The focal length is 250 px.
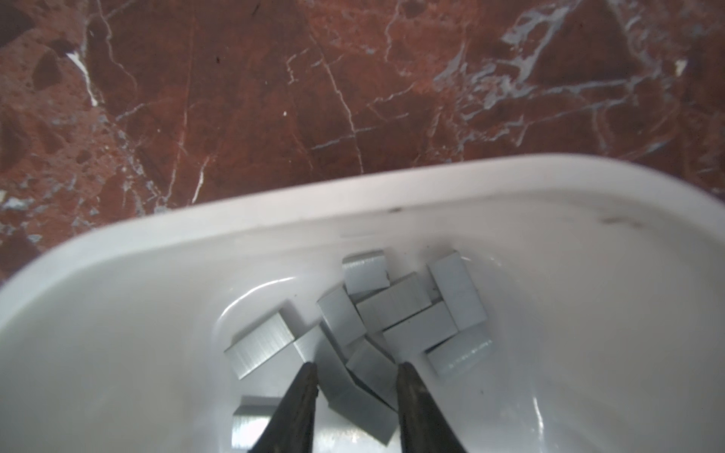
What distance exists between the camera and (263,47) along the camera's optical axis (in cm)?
11.4

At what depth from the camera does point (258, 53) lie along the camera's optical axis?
11.4cm

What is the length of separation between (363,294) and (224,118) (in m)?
0.09

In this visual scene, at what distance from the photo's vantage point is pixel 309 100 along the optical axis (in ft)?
0.37

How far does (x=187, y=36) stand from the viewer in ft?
0.38

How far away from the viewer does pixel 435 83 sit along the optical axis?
4.33 inches

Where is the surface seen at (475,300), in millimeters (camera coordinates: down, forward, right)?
(26, 99, 48)

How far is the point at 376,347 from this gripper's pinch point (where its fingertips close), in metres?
0.01

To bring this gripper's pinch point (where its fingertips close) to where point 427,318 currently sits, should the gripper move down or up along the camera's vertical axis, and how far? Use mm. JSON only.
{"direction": "up", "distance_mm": 17}

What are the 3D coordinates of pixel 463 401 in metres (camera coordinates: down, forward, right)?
(0.065, 0.102, 0.044)

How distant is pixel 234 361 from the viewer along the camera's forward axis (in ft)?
0.34

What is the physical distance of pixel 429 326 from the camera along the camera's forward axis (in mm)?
100

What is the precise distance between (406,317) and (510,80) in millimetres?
103

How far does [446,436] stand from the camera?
6.1cm

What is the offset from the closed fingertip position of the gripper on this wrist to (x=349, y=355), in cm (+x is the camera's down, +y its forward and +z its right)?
(-0.3, 0.8, -0.1)

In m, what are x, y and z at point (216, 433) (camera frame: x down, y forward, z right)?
(0.079, 0.105, -0.056)

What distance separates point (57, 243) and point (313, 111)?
0.419 ft

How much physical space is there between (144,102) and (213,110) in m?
0.03

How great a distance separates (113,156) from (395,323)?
0.14 meters

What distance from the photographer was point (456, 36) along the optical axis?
0.11 metres

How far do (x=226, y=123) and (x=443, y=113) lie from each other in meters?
0.10

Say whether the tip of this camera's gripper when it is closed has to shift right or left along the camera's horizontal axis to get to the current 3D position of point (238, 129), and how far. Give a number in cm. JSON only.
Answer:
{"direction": "left", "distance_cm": 5.0}
